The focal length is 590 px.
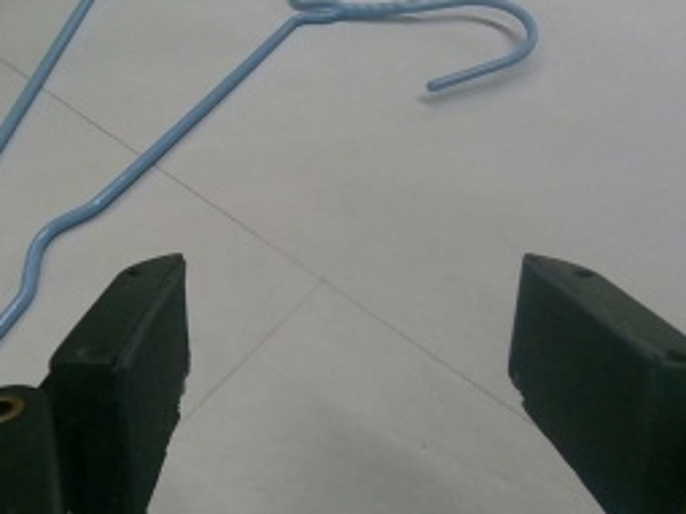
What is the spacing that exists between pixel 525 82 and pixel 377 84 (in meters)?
0.06

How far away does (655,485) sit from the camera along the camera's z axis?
7.2cm

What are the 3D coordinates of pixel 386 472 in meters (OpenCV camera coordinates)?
(0.010, 0.054, 0.146)

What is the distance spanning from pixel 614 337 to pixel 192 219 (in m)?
0.14

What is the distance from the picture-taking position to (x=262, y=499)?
14.1 cm

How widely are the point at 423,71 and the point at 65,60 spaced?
0.15 meters

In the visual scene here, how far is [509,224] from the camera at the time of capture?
193 mm

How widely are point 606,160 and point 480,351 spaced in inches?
3.60

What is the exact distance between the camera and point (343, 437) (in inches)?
5.93

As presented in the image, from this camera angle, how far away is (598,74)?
237mm

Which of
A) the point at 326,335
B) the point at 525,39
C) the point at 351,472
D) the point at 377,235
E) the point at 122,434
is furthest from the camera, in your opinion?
the point at 525,39

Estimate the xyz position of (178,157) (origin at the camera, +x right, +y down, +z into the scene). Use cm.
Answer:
(-6.0, -3.6, 20.8)

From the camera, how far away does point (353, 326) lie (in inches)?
6.67

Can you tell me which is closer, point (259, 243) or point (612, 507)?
point (612, 507)

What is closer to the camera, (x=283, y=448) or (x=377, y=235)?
(x=283, y=448)

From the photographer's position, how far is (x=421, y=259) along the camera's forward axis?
0.604 feet

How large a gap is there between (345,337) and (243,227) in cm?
5.2

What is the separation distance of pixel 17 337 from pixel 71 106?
0.338ft

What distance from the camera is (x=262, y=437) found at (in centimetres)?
15.0

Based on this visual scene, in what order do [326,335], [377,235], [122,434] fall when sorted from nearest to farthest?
1. [122,434]
2. [326,335]
3. [377,235]

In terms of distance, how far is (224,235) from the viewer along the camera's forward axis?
188 millimetres

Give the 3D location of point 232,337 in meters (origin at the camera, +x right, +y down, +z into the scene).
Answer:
(-0.032, 0.023, 0.166)

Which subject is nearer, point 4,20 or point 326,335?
point 326,335
